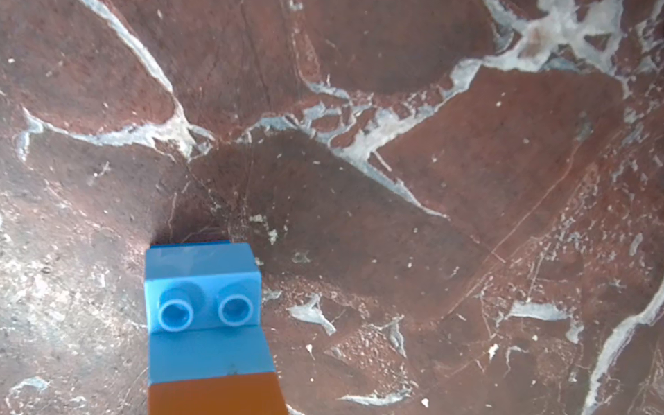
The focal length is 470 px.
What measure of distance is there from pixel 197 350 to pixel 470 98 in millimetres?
138

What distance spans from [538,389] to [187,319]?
0.221 m

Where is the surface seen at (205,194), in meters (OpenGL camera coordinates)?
(-0.048, 0.005, -0.171)

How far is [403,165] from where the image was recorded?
197 mm

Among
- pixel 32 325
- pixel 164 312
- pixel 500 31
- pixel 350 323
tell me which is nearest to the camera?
pixel 164 312

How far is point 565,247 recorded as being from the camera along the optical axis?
23.9cm

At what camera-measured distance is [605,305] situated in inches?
10.26

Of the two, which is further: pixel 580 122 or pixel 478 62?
pixel 580 122

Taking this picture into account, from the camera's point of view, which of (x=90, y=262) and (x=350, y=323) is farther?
(x=350, y=323)

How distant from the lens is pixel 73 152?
0.150 m

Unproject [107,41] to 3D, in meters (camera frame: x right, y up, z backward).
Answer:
(-0.072, 0.050, -0.145)

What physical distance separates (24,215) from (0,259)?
0.019 meters

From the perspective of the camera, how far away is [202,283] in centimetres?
11.8

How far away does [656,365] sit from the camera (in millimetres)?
290

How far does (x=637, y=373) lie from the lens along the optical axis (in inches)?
11.35

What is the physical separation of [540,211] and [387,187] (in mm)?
73

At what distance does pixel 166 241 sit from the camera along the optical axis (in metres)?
0.171

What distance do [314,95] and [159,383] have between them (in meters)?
0.110

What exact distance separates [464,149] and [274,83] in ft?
0.267

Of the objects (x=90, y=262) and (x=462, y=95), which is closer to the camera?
(x=90, y=262)

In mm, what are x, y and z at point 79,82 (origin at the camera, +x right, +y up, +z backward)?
(-83, 38, -145)

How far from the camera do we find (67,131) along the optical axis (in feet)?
0.484

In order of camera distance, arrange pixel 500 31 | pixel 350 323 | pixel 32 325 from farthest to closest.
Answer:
1. pixel 350 323
2. pixel 500 31
3. pixel 32 325
